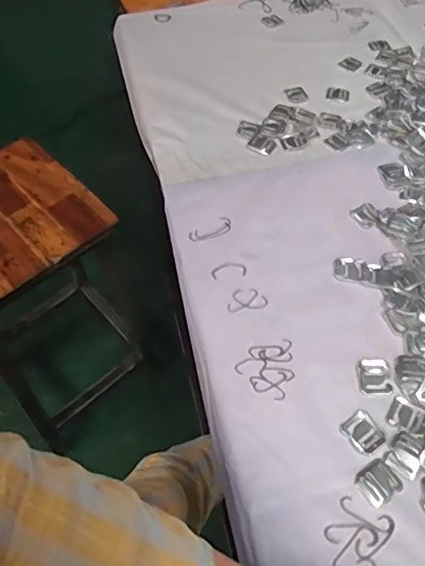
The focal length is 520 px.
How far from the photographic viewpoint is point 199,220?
24.70 inches

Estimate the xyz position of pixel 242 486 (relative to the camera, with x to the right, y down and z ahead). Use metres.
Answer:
(0.026, 0.178, 0.477)

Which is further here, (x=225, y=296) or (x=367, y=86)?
(x=367, y=86)

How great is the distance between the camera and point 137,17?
875 mm

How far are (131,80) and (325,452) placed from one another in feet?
1.945

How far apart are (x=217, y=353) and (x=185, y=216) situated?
0.183 metres

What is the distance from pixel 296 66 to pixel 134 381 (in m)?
0.850

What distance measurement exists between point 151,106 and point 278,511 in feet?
1.852

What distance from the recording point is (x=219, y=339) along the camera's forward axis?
0.540m

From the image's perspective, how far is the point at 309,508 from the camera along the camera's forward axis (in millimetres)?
459

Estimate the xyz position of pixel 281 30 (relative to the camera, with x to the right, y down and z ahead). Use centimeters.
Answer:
(12.1, -44.2, 86.8)

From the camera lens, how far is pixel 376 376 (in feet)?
1.704

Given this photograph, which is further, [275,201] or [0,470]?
[275,201]

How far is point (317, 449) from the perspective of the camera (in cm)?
48.7

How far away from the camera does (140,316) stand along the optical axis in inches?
54.32

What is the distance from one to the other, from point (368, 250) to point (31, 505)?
1.406 ft

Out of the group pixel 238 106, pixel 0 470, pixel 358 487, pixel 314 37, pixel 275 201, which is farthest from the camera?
pixel 314 37

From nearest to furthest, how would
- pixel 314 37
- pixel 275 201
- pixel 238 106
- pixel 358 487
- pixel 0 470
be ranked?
pixel 0 470, pixel 358 487, pixel 275 201, pixel 238 106, pixel 314 37

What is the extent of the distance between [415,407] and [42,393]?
3.590 ft

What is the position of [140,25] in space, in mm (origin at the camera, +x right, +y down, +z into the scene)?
(-124, -448, 858)

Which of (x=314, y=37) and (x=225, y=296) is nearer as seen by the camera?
(x=225, y=296)

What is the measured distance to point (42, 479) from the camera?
0.361m

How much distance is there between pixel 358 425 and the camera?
1.623 feet
